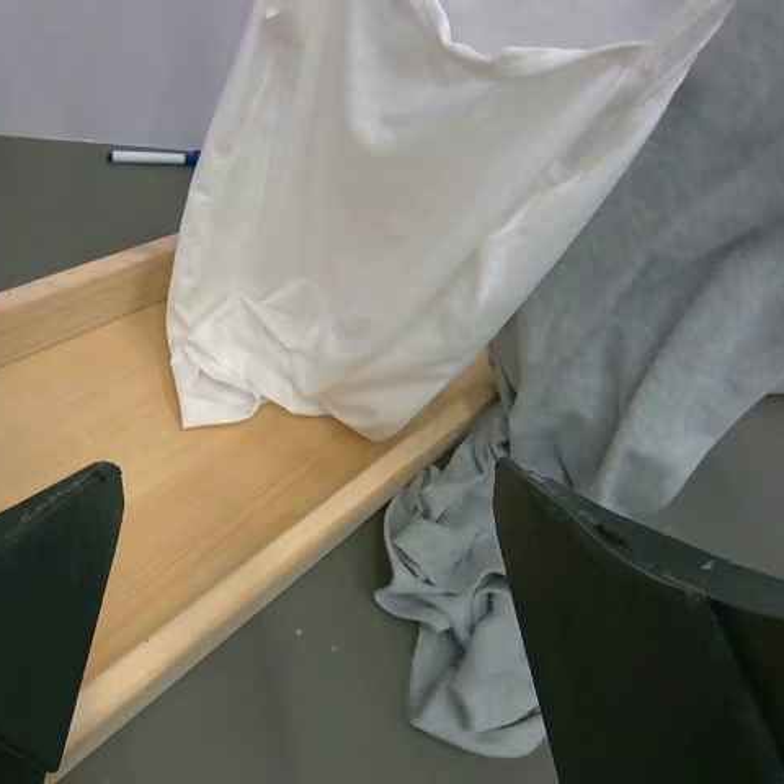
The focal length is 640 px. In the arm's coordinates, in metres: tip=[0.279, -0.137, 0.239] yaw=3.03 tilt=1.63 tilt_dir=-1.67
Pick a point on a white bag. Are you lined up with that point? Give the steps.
White bag: pixel (410, 154)
Going straight down, the gripper lands at: (182, 737)
Error right in the image ~ 0.056 m
Error up in the image ~ 0.216 m
Image right, in the arm's axes = (cos(yaw), sin(yaw)) = (cos(3.03), sin(3.03)) = (-0.994, 0.111)
Image up, in the arm's axes = (-sin(yaw), cos(yaw)) = (-0.111, -0.994)
Move = error right * image right + error up * image up = 0.056 * (-0.994, 0.111) + 0.216 * (-0.111, -0.994) = (-0.080, -0.208) m
Goal = tip + move = (0.279, -0.137) + (-0.080, -0.208) = (0.199, -0.345) m
Length of the move = sqrt((-0.080)**2 + (-0.208)**2) = 0.223 m
Lined up (within 0.02 m)? 0.223 >= 0.02, so no
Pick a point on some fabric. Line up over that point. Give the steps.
Fabric: pixel (672, 317)
Going straight down, the gripper lands at: (182, 737)
Error right in the image ~ 0.196 m
Error up in the image ~ 0.157 m
Image right, in the arm's axes = (cos(yaw), sin(yaw)) = (cos(3.03), sin(3.03)) = (-0.994, 0.111)
Image up, in the arm's axes = (-sin(yaw), cos(yaw)) = (-0.111, -0.994)
Move = error right * image right + error up * image up = 0.196 * (-0.994, 0.111) + 0.157 * (-0.111, -0.994) = (-0.212, -0.134) m
Goal = tip + move = (0.279, -0.137) + (-0.212, -0.134) = (0.067, -0.271) m
Length of the move = sqrt((-0.212)**2 + (-0.134)**2) = 0.251 m
Lined up to begin with (within 0.02 m)? 0.251 >= 0.02, so no
